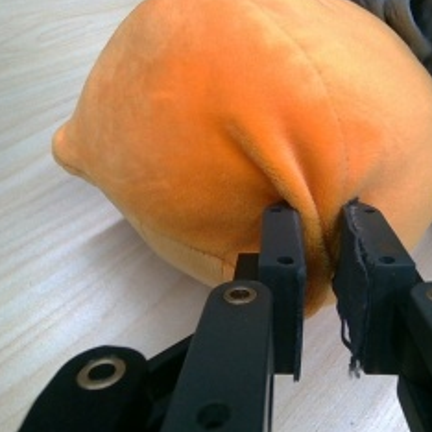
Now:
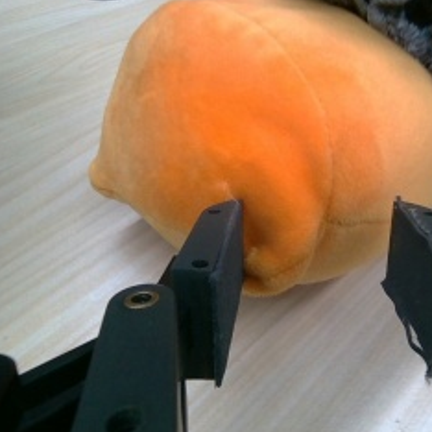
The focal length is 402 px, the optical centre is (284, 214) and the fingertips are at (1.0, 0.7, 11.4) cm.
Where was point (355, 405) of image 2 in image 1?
[311, 407]
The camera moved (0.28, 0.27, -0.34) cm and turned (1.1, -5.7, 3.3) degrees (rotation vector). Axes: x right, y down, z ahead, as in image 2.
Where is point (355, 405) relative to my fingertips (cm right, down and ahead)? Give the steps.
In image 1: (311, 407)
Lens distortion: small
Without the rotation = (311, 407) rotated by (-1.1, 5.7, -3.3) degrees = (364, 416)
Parallax in y = 416 - 405 = 11 px
Pixels from centre = 416 - 214 = 202 px
Depth = (focal length * move down - pixels from centre * move ahead) / parallax = (402 * 0.27 - 202 * (-0.34)) / 11 = (108.54 - (-68.68)) / 11 = 177.22 / 11 = 16.1 cm
Right of the camera = (x - centre x) * depth / focal length = (355 - 284) * 16.1 / 402 = 2.8 cm
Down from the camera = (y - centre y) * depth / focal length = (405 - 214) * 16.1 / 402 = 7.6 cm
From the fingertips = (right, down, depth) - fingertips = (2.8, 7.6, 16.1) - (1.0, 0.7, 11.4) = (1.8, 6.9, 4.7) cm
Between the fingers? no
